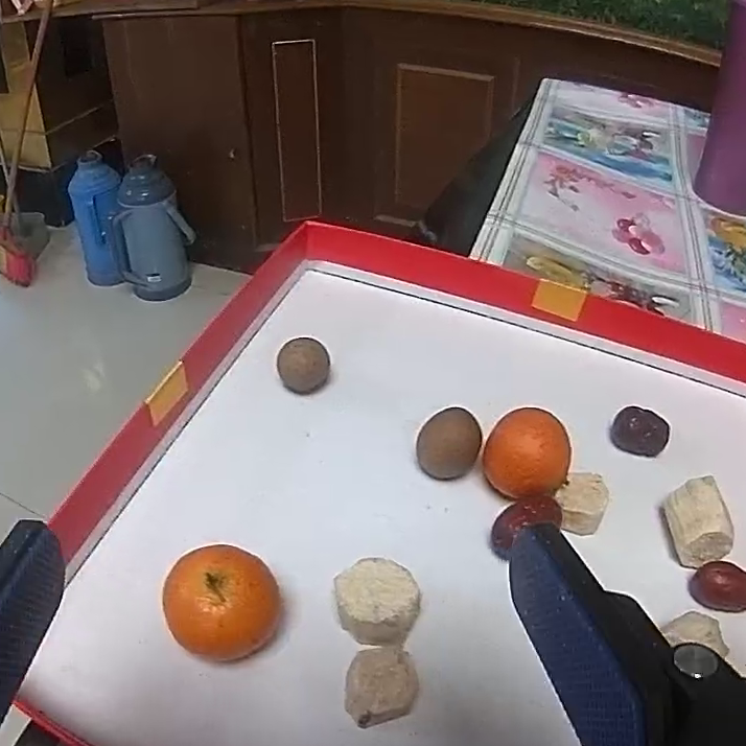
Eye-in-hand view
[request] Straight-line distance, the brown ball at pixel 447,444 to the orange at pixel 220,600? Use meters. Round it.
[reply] about 0.10 m
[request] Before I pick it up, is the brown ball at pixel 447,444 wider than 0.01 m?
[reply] yes
